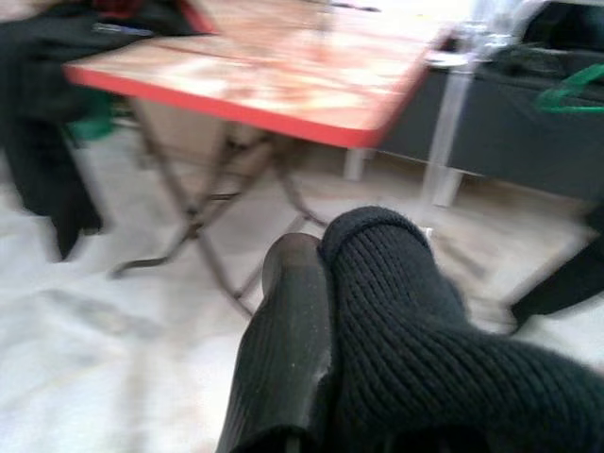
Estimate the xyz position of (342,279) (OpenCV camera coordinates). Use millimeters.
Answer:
(7, 10, 73)

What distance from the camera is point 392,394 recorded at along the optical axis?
2.67 inches

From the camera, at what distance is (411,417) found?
0.217 ft

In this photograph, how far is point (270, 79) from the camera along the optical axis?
422 millimetres

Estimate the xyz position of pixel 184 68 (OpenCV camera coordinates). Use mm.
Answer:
(-141, -183, 440)

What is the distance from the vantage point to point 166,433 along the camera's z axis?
2.611 ft

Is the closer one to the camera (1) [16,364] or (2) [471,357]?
(2) [471,357]

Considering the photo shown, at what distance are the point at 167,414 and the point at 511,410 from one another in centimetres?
91.7

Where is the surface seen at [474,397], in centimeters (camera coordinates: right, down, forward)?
(2.9, 2.9, 6.5)

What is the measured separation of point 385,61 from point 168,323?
2.769 feet

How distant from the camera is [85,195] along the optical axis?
2.172ft

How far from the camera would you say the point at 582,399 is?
61 mm

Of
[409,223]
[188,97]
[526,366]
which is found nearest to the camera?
[526,366]

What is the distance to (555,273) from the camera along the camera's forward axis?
804 millimetres

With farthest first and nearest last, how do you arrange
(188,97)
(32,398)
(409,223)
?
1. (32,398)
2. (188,97)
3. (409,223)

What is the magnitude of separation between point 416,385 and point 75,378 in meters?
1.034

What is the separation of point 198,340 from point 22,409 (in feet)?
1.271

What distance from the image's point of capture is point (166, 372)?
0.902 meters

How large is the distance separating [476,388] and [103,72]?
46.6 centimetres

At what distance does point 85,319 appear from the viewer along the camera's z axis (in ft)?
3.319

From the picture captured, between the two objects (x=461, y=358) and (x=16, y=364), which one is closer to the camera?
(x=461, y=358)

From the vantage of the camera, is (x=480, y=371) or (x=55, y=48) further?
(x=55, y=48)
